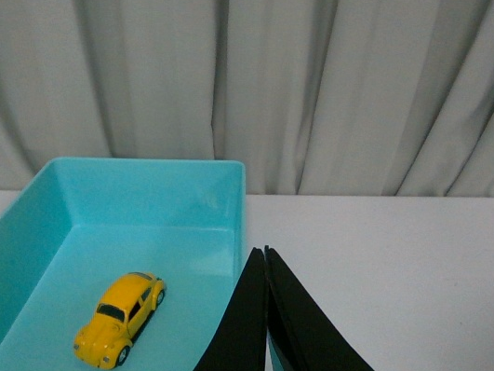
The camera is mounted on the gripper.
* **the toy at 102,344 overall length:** 9.4 cm
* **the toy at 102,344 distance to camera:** 31.5 cm
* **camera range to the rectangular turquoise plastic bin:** 50.2 cm
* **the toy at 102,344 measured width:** 4.5 cm
